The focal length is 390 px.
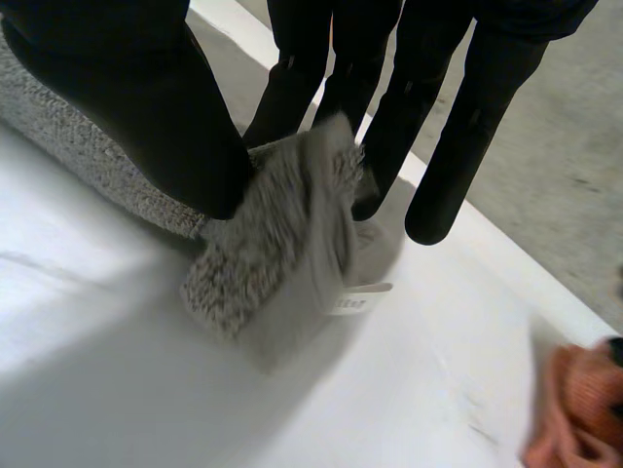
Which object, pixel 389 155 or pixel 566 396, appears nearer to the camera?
pixel 389 155

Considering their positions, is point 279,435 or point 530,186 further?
point 530,186

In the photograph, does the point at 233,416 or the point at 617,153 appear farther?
the point at 617,153

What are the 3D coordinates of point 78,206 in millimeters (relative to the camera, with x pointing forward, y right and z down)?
(157, -95, -10)

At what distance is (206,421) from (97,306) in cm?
5.8

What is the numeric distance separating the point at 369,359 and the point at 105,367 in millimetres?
121

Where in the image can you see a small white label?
[359,305]

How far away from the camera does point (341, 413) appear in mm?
168

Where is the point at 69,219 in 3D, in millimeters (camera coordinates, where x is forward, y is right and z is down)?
(152, -95, -4)

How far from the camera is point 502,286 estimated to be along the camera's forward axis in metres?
0.359

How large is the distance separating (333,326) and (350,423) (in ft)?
0.152

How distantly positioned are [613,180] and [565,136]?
7.6 cm

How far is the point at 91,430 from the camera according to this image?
11.9cm

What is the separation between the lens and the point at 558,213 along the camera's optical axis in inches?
19.24

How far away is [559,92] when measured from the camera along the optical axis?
0.454 m

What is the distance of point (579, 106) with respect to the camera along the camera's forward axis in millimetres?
448

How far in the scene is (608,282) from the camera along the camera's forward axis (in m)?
0.483

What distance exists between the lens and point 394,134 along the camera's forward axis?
5.21 inches
